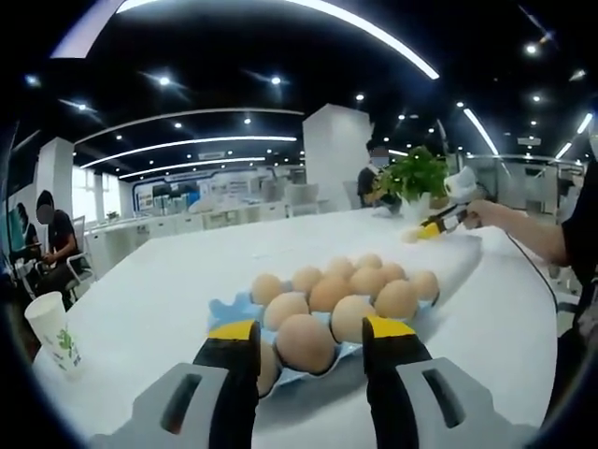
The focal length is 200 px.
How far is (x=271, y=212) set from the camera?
9.526ft

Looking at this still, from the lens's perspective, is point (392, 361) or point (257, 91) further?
point (257, 91)

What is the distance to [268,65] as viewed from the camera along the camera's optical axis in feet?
7.595

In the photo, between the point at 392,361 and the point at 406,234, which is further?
the point at 406,234

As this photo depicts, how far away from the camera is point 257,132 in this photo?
4480 millimetres

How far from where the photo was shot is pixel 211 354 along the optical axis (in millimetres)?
66

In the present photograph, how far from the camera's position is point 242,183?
17.027 ft

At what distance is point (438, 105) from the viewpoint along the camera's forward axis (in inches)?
114.12

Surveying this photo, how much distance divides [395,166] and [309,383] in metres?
0.921

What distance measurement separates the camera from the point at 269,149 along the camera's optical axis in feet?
16.757

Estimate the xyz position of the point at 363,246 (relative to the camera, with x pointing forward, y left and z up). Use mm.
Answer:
(496, -147, -47)

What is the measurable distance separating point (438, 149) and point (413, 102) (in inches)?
63.09

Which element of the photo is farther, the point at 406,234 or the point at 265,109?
the point at 265,109

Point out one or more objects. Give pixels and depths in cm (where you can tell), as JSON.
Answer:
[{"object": "brown egg", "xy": [304, 343], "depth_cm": 11.8}, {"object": "blue egg tray", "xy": [234, 310]}]

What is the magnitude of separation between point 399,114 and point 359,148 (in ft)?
4.665

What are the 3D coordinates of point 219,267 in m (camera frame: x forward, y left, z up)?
(0.409, 0.197, -0.087)

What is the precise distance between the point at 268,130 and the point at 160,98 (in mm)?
2854

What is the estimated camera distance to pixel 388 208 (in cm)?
96.2
